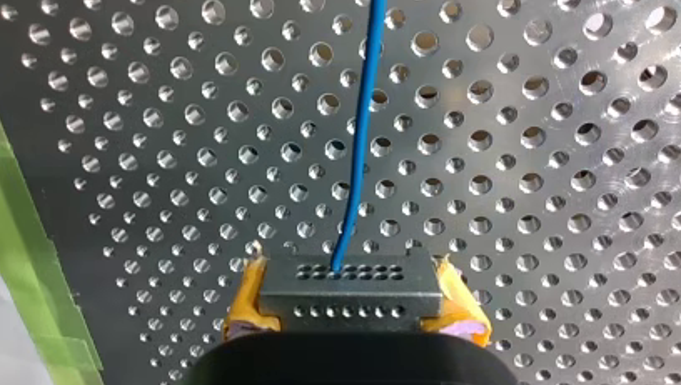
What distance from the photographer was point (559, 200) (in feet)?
0.701

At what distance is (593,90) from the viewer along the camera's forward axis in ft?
0.625

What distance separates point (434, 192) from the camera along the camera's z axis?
22.2 centimetres

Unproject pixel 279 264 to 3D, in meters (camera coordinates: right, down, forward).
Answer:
(-0.015, 0.018, 0.123)

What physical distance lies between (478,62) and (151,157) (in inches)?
5.93

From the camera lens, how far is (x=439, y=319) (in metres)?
0.113

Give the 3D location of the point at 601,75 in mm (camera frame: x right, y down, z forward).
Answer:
(97, -43, 188)

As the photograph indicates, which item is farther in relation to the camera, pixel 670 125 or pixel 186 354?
pixel 186 354

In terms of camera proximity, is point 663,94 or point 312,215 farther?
point 312,215

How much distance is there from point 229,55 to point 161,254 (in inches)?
4.48

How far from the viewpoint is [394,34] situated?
19.1 cm

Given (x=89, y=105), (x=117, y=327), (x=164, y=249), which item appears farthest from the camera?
(x=117, y=327)

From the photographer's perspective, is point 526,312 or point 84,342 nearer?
point 526,312

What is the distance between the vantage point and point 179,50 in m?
0.209

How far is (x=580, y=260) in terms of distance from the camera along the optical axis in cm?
22.6

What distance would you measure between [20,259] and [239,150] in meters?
0.155

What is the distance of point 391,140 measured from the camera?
0.211 m

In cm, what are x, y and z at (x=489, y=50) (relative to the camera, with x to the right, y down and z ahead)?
(5.5, -5.3, 18.8)

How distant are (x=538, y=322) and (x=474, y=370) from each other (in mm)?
185

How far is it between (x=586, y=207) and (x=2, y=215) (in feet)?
0.946

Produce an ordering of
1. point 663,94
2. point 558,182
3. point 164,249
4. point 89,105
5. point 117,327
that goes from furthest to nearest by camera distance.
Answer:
point 117,327
point 164,249
point 89,105
point 558,182
point 663,94

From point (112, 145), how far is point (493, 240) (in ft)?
0.592

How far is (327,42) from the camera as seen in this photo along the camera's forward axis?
0.197 metres
